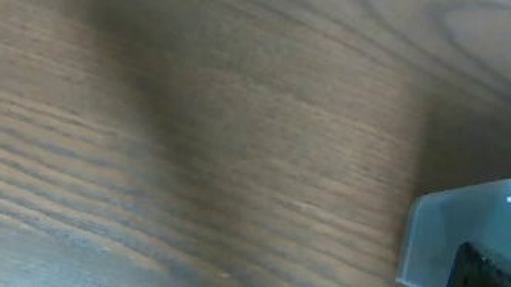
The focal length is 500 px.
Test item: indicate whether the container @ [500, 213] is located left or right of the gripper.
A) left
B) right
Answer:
B)
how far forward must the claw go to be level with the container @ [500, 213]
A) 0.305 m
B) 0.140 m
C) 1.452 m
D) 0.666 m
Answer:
B)
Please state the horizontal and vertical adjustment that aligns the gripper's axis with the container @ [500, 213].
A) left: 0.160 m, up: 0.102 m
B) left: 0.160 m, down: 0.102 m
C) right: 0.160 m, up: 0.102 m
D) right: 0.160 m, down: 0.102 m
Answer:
D)
